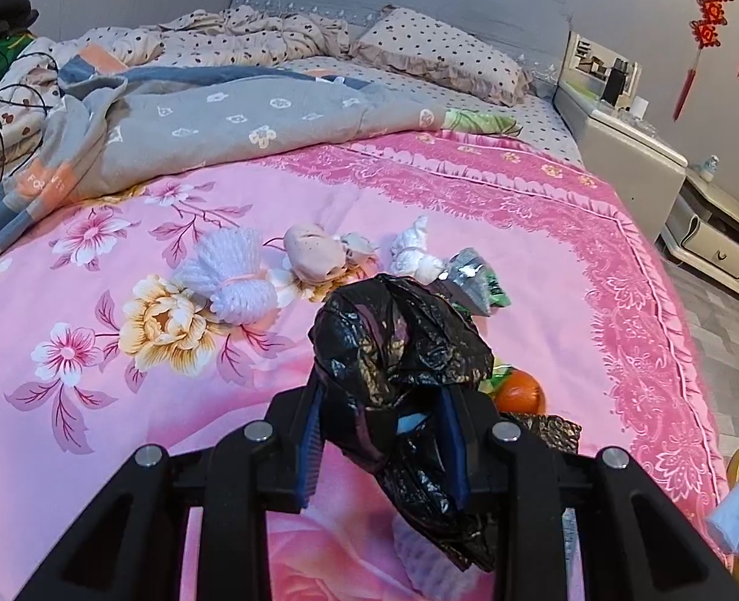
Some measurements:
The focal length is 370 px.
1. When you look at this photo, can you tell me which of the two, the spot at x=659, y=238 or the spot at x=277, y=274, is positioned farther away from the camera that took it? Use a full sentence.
Between the spot at x=659, y=238 and the spot at x=277, y=274, the one lying at greater depth is the spot at x=659, y=238.
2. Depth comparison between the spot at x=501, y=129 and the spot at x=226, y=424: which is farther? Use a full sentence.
In terms of distance to the camera, between the spot at x=501, y=129 and the spot at x=226, y=424 the larger belongs to the spot at x=501, y=129.
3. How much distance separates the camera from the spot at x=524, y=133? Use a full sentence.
Relative to the camera, the spot at x=524, y=133 sits at a depth of 100.7 cm.
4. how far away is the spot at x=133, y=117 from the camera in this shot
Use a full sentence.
Along the camera's viewing axis, the spot at x=133, y=117 is 44.6 cm out.
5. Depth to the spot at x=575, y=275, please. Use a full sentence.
Seen from the camera, the spot at x=575, y=275 lies at a depth of 40.6 cm.
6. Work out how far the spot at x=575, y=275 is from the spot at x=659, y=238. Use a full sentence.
distance from the spot at x=575, y=275 to the spot at x=659, y=238 is roughly 204.2 cm
